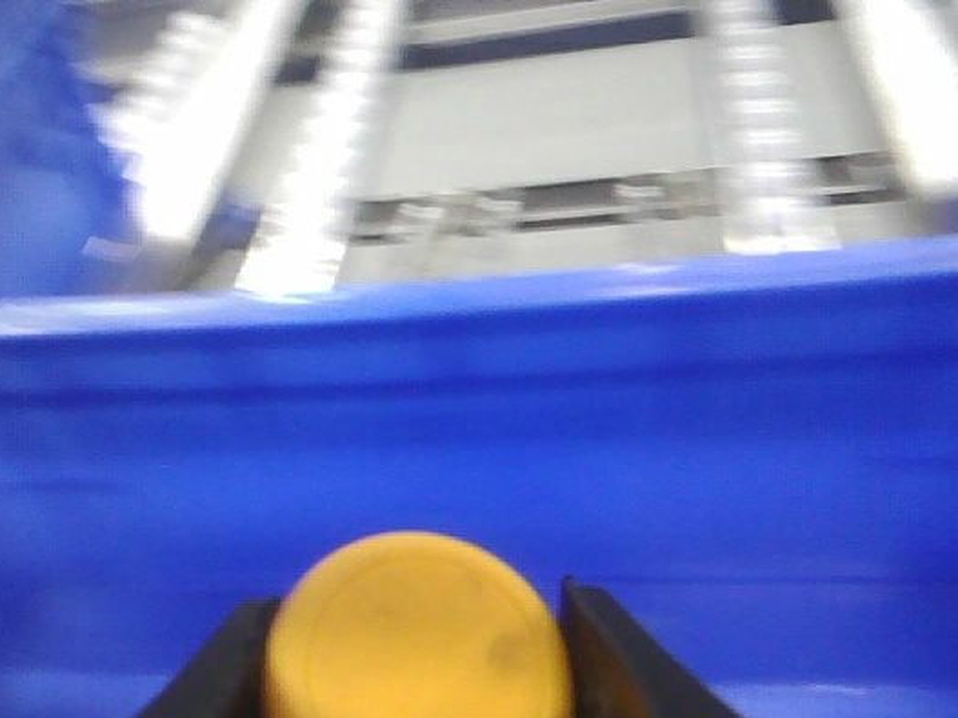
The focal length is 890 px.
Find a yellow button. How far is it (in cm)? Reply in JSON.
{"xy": [419, 713], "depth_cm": 9.9}
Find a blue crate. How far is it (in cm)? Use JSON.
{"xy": [742, 444], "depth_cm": 29.9}
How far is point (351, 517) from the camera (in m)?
0.348
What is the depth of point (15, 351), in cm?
30.2
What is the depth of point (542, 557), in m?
0.357
